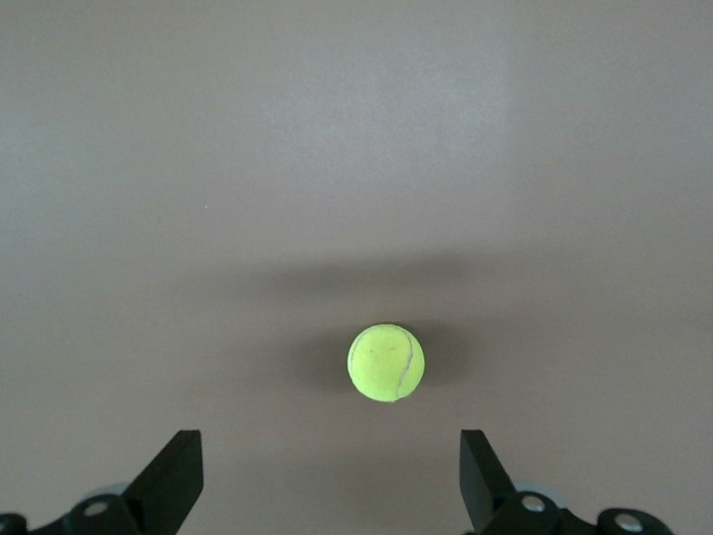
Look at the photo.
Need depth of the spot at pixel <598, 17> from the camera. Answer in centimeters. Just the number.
35.0

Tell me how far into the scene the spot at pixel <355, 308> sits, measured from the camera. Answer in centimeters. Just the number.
40.4

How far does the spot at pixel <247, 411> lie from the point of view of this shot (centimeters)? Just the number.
42.7

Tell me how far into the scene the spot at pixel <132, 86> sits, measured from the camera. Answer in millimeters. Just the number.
378

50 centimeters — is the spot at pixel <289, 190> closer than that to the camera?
yep

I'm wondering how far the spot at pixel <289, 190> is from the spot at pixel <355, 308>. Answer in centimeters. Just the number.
12.2

